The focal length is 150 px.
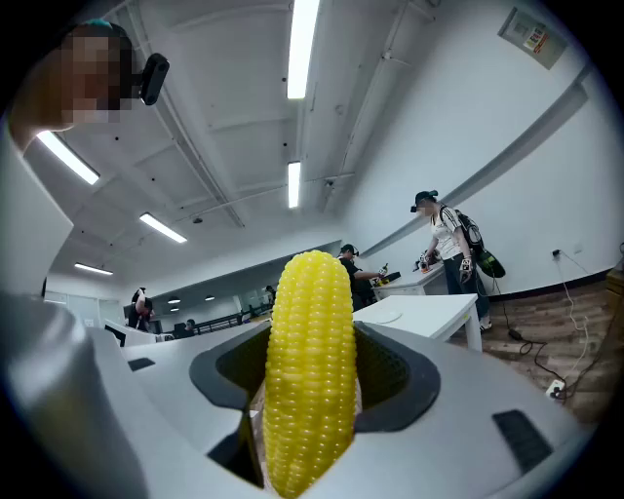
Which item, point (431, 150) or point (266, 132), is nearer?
point (431, 150)

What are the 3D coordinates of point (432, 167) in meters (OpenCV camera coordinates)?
(1.560, -1.074, 1.469)

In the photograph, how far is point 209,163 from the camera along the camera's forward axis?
1908 mm

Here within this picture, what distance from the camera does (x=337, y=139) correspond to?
2342mm

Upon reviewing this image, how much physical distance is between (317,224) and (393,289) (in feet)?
10.24

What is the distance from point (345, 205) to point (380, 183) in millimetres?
1518

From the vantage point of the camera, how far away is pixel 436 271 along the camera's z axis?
1348 mm

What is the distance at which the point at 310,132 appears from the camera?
6.739 ft

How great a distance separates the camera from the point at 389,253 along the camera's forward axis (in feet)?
9.93

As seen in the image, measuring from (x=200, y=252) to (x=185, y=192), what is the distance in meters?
1.98

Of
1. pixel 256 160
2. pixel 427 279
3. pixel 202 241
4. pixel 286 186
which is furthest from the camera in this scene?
pixel 202 241

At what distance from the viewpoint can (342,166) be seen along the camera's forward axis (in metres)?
2.68

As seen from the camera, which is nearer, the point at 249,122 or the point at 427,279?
the point at 427,279

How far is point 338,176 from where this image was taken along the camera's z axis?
293.9 centimetres

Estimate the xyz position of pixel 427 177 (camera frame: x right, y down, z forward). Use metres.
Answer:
(1.559, -0.973, 1.598)

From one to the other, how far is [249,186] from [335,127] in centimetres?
204.6

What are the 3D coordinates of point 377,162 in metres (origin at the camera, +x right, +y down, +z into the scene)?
(1.180, -1.587, 2.340)

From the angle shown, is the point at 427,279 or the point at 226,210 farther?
the point at 226,210

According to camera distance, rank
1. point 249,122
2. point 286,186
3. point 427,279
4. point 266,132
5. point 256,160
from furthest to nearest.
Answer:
point 286,186, point 256,160, point 266,132, point 249,122, point 427,279

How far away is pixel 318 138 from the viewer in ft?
7.30

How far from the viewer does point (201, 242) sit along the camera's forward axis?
12.166 feet

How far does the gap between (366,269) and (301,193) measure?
2771mm

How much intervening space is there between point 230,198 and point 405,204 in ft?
11.35
